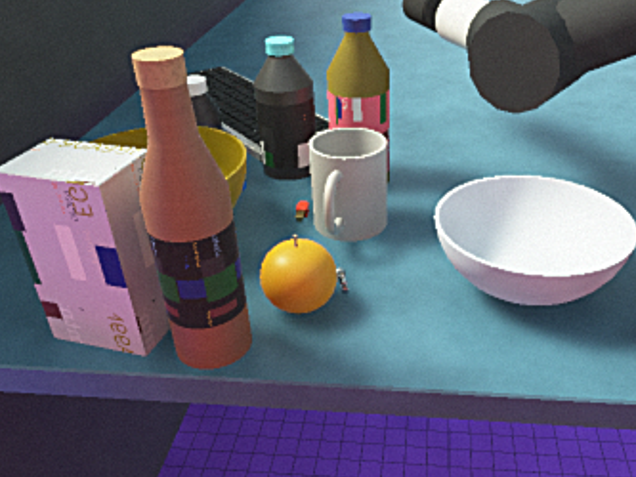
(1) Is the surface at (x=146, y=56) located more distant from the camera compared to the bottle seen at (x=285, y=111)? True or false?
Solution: False
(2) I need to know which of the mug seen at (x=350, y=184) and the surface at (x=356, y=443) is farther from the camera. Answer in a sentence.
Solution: In this photo, of the mug seen at (x=350, y=184) and the surface at (x=356, y=443), the more distant one is the surface at (x=356, y=443).
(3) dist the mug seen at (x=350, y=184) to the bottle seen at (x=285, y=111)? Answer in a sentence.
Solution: The distance of the mug seen at (x=350, y=184) from the bottle seen at (x=285, y=111) is about 0.158 m.
